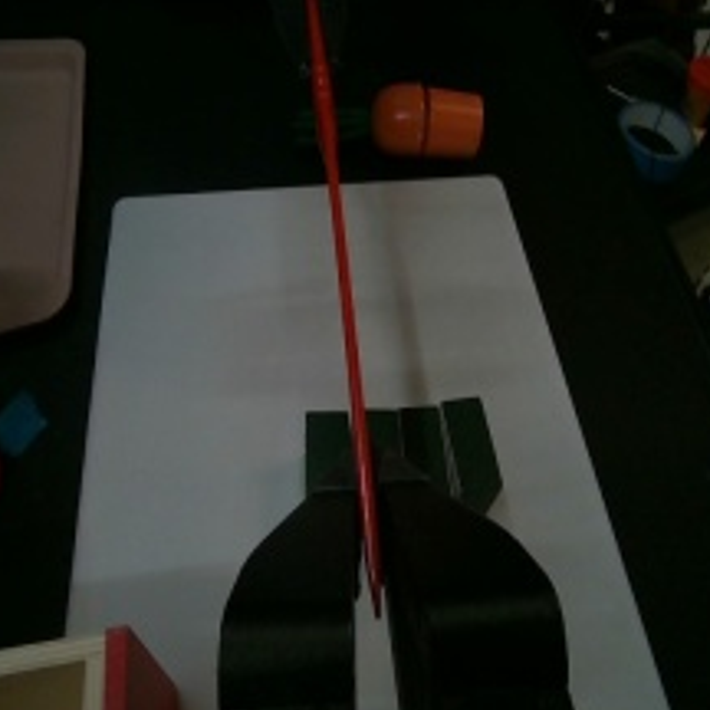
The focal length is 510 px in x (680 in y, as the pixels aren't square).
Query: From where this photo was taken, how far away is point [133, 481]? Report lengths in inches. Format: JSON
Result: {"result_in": 10.4}
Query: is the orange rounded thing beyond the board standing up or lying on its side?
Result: it's lying on its side.
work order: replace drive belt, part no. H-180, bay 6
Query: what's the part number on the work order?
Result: it's H-180
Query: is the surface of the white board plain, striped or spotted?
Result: plain
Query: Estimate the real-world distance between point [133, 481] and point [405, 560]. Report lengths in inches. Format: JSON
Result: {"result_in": 8.7}
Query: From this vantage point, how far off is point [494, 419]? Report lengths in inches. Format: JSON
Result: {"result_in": 11.8}
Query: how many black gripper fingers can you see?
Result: there are two black gripper fingers.
